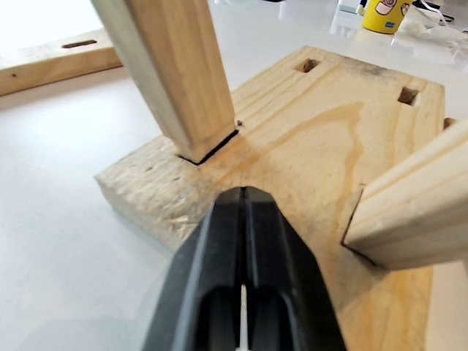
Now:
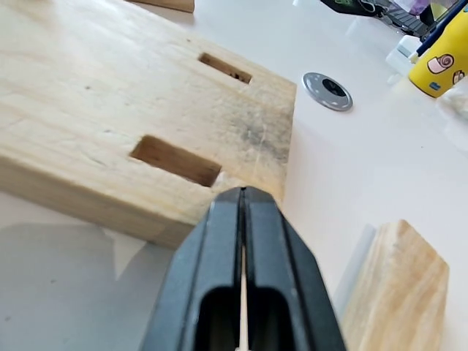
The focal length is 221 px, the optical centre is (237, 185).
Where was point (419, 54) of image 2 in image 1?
[363, 5]
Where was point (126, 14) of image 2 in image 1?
hidden
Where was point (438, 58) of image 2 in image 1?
[382, 1]
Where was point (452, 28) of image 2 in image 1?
out of view
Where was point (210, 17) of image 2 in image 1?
hidden
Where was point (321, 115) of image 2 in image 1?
hidden
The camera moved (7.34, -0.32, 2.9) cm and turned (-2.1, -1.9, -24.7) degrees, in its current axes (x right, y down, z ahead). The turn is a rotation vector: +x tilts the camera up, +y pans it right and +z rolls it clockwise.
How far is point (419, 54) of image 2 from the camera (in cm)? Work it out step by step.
In image 1: (363, 5)
Lens distortion: small
Corrected for the turn = (363, 5) rotated by (2.1, 1.9, 24.7) degrees = (446, 62)
Disparity in x = 446 − 419 = 27 px
Pixels from centre = 446 − 237 = 209 px
Depth = (focal length × move right − pixels from centre × move ahead) ÷ disparity = (221 × 7.34 − 209 × 2.9) ÷ 27 = (1622.14 − 606.1) ÷ 27 = 1016.04 ÷ 27 = 37.6 cm
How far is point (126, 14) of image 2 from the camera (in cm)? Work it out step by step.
In image 1: hidden, so can't triangulate
Estimated depth ≈ 13.4 cm
